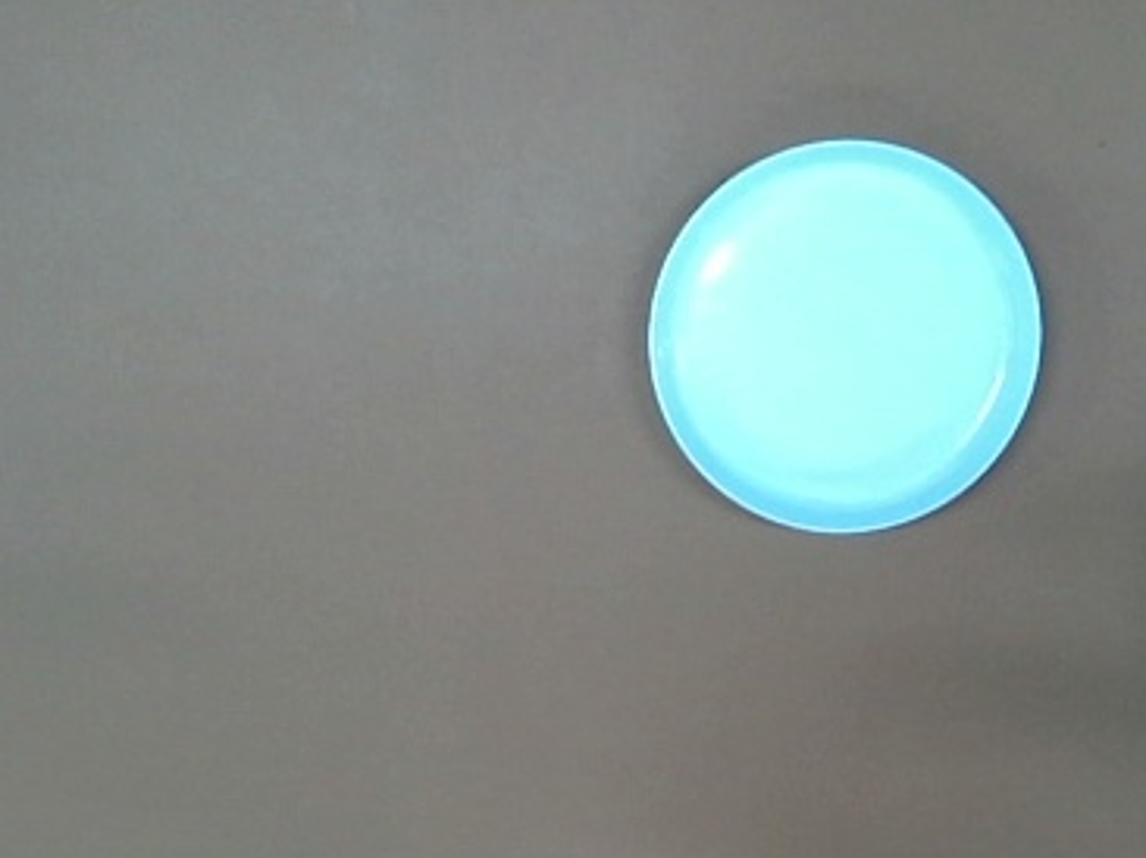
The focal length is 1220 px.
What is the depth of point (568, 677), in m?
0.642
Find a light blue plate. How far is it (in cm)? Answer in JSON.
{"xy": [846, 333], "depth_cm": 58.8}
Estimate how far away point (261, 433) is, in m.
0.636
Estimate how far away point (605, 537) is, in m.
0.627
